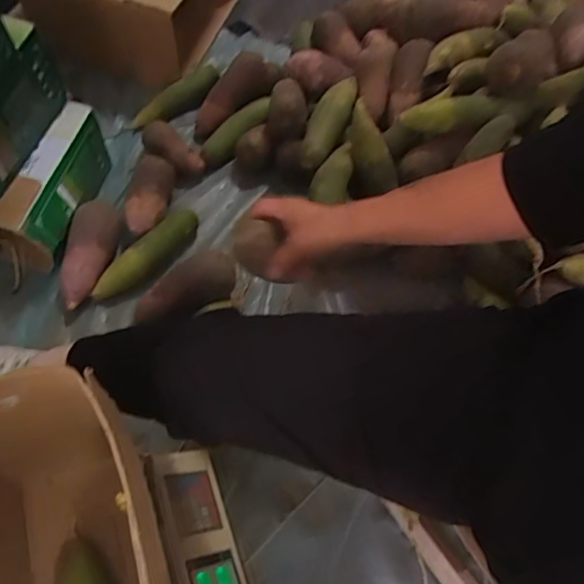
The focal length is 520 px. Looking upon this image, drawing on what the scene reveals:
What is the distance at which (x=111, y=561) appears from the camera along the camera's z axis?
539 millimetres

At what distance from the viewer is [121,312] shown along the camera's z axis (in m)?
0.849

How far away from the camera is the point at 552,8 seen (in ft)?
3.728

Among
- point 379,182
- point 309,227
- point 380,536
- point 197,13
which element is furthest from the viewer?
point 197,13

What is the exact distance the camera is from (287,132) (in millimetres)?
946

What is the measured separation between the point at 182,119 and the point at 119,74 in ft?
0.778

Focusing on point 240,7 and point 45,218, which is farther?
point 240,7

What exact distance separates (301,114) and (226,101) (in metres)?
0.172

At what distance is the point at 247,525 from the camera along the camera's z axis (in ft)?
2.205

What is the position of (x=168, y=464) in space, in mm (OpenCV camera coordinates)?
(-163, 227, 656)

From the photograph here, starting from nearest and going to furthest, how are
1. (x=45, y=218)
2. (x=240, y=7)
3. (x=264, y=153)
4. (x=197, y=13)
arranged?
(x=45, y=218), (x=264, y=153), (x=197, y=13), (x=240, y=7)

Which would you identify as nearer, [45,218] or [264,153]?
[45,218]

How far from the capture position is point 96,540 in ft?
1.786

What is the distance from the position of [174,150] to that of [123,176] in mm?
114

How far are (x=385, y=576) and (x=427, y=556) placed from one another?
0.068 meters

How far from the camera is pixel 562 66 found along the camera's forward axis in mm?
921

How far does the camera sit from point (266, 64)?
1063 millimetres

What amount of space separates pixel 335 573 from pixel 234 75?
2.868 feet

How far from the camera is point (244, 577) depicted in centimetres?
63.4

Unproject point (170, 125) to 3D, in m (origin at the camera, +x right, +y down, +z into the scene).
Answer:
(-0.244, -0.330, 1.027)

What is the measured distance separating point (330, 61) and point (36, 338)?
2.398 ft

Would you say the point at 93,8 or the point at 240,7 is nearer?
the point at 93,8

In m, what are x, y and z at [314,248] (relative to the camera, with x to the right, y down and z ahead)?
(0.023, -0.046, 0.575)
